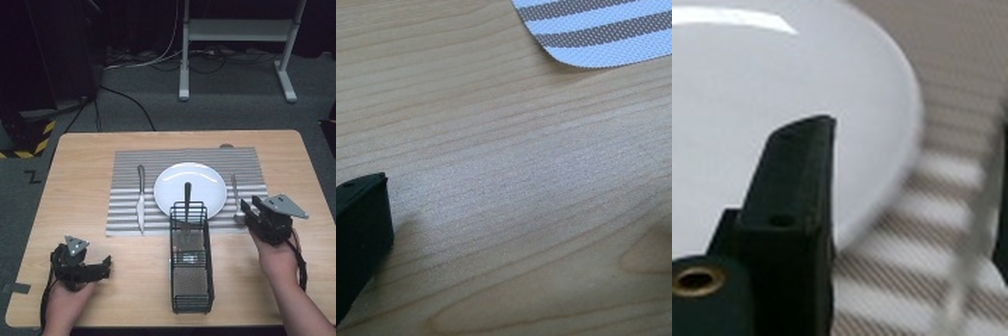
The camera is separated from the surface at [965, 312] by 22cm.
In this image, the depth of the surface at [916, 231] is roughly 24cm.
The estimated depth of the surface at [903, 206] from the camera is 25cm.
In camera coordinates, the surface at [944, 4] has a depth of 35cm.
The surface at [941, 231] and the surface at [934, 122] sit about 6cm from each other.
The depth at the surface at [934, 122] is 28cm.
The image puts the surface at [987, 169] at a depth of 26cm.
